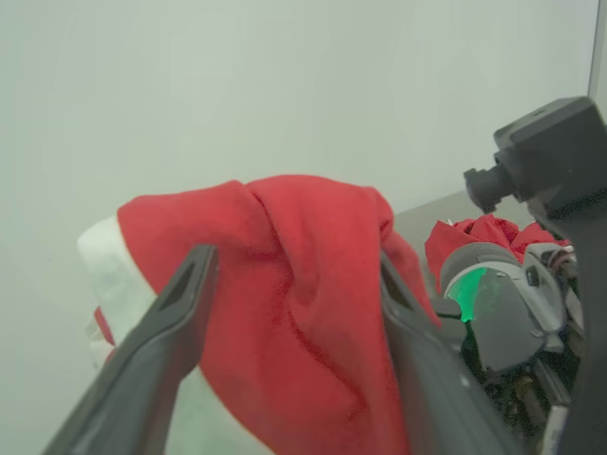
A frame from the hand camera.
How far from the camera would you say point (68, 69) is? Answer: 0.483 metres, roughly.
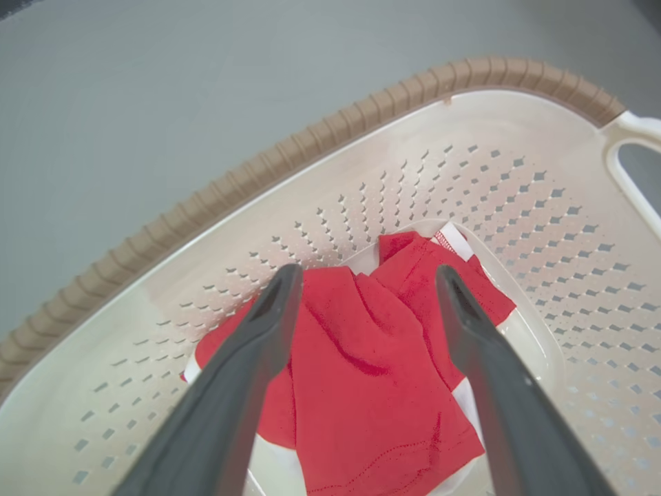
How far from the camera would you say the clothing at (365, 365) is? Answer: 0.207 metres, roughly.
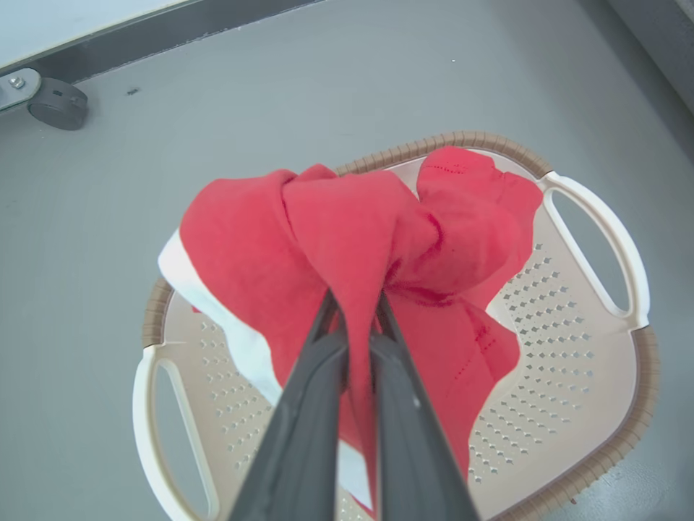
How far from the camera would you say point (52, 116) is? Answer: 0.448 metres, roughly.
